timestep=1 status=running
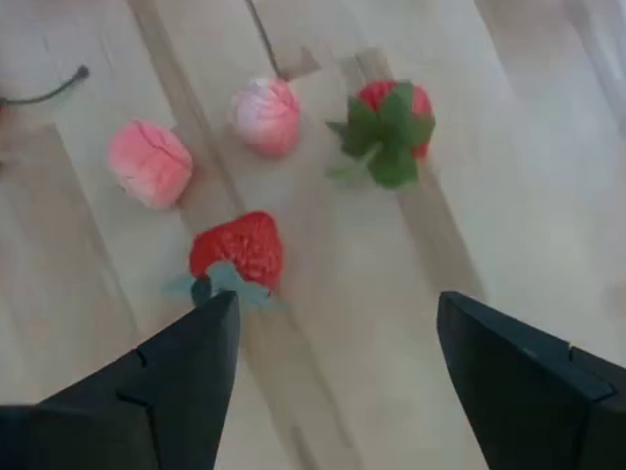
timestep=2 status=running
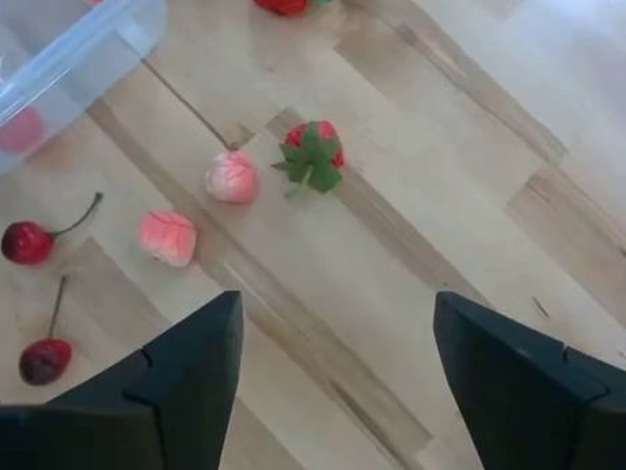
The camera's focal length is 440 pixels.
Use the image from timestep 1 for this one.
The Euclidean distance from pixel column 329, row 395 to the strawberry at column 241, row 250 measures 70 mm.
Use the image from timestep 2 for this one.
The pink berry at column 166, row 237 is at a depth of 216 mm.
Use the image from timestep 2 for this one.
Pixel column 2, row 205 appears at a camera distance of 238 mm.
